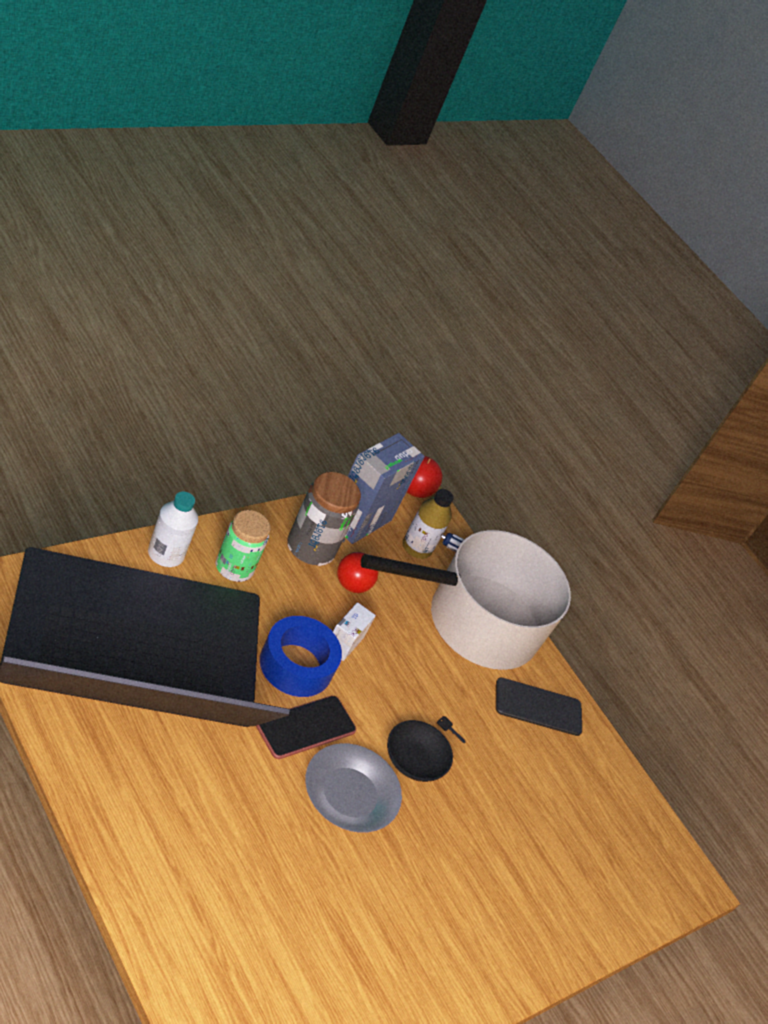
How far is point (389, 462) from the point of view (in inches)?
85.19

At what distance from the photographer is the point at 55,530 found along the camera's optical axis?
3059 mm

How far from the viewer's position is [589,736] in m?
2.135

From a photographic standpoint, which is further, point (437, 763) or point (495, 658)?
point (495, 658)

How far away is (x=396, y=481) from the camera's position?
2.187 meters

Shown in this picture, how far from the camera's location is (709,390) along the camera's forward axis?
437.8 centimetres

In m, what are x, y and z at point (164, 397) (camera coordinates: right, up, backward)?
(-0.567, 0.296, -3.478)

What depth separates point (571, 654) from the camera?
3.352 m

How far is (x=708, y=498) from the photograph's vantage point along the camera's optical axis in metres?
3.744

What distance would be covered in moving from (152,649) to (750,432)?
6.962 feet

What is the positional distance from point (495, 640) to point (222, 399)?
163.5cm

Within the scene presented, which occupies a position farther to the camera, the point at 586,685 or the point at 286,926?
the point at 586,685

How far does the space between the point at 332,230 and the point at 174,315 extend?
30.29 inches

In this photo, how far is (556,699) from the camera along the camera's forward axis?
2.153m

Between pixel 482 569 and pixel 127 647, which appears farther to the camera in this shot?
pixel 482 569

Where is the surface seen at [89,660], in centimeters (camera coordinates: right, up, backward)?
(-41.4, -20.9, -189.4)

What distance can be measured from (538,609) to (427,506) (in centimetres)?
25.8
